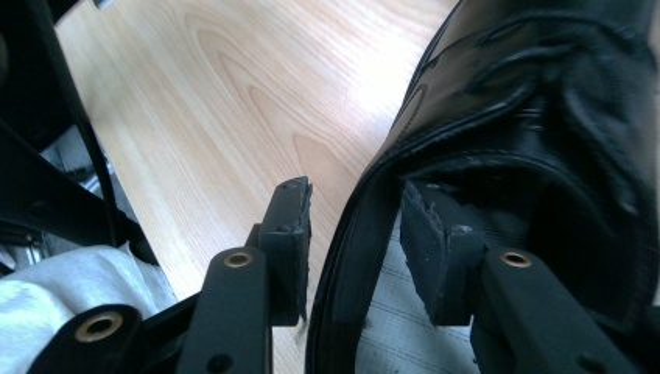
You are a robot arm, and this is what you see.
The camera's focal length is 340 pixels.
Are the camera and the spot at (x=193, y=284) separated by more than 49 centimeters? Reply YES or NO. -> NO.
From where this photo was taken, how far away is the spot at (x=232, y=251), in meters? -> 0.072 meters.
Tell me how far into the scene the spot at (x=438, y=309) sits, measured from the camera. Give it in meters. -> 0.078 meters.
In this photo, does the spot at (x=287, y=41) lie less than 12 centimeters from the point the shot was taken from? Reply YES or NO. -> NO.
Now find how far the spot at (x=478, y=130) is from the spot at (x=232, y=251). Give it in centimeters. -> 6.0 centimeters.
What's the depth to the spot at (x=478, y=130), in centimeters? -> 7.6 centimeters.
